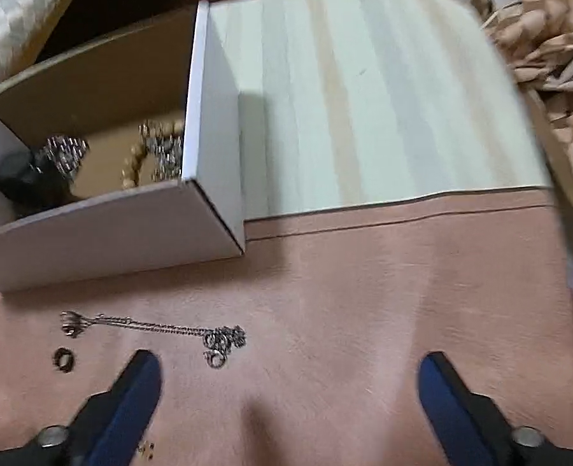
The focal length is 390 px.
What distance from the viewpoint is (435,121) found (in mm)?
206

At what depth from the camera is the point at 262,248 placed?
0.631 feet

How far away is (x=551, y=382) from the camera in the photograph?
5.51 inches

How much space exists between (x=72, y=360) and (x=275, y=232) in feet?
0.43

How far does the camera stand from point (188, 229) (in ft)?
0.53

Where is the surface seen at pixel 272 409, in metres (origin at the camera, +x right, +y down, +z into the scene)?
(-0.006, 0.077, 0.159)

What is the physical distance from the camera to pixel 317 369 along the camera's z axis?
0.16m

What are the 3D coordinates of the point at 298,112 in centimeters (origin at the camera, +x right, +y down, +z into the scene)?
(0.7, -7.1, 22.6)

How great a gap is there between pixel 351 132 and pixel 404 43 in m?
0.09

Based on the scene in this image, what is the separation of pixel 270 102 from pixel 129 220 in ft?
0.41

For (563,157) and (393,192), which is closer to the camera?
(393,192)

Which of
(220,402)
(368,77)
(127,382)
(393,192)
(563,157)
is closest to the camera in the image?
(127,382)

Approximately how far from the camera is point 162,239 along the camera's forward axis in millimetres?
167

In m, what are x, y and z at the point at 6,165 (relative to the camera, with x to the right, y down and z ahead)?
(-0.165, -0.042, 0.186)

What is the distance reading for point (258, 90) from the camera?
0.788 ft

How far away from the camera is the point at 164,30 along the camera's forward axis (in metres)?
0.19

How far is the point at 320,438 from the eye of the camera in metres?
0.15

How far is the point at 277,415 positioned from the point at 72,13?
1730mm

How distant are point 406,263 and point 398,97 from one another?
0.10 meters

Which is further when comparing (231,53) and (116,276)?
(231,53)

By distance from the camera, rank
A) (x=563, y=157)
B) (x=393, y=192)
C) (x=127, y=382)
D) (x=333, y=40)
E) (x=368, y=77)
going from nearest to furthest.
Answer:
(x=127, y=382), (x=393, y=192), (x=368, y=77), (x=333, y=40), (x=563, y=157)

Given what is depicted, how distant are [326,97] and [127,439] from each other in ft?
0.68

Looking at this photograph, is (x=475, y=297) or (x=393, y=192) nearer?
(x=475, y=297)
